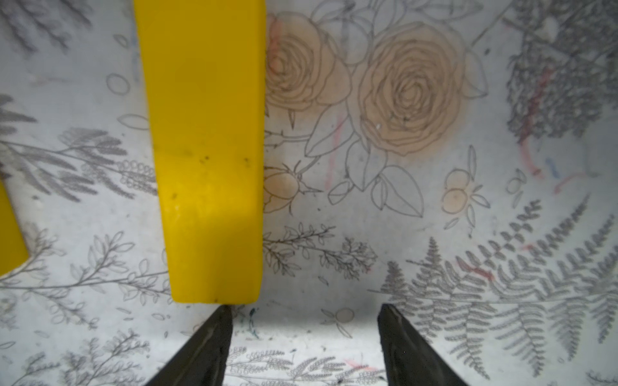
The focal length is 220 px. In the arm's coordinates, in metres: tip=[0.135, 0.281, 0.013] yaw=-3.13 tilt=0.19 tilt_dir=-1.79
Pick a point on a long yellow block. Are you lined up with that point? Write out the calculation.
Long yellow block: at (202, 43)
Spot straight below the gripper: (307, 309)
Gap right in the image ≈ -0.027 m
Gap up in the image ≈ 0.093 m
Image right, in the arm's axes = (cos(yaw), sin(yaw)) = (cos(-3.13), sin(-3.13)) = (-1.000, -0.012)
Image up, in the arm's axes = (-sin(yaw), cos(yaw)) = (0.012, -1.000)
Move = gap right × image right + gap up × image up = -0.027 × (-1.000, -0.012) + 0.093 × (0.012, -1.000) = (0.028, -0.093) m
Target = tip + move = (0.135, 0.281) + (0.028, -0.093) = (0.163, 0.188) m
Distance to move = √(0.028² + (-0.093)²) = 0.097 m
Lined up (within 0.02 m)? 0.097 ≥ 0.02, so no
